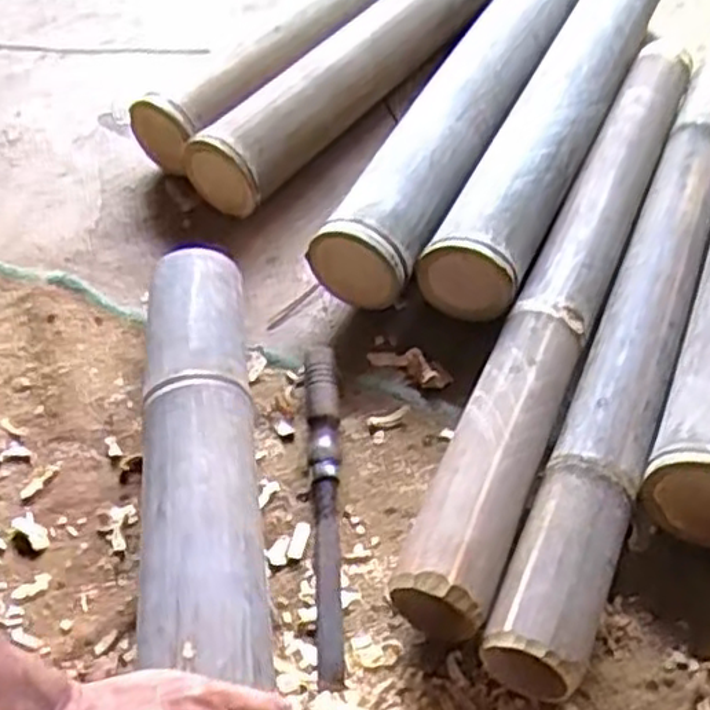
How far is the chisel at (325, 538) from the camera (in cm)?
58.4
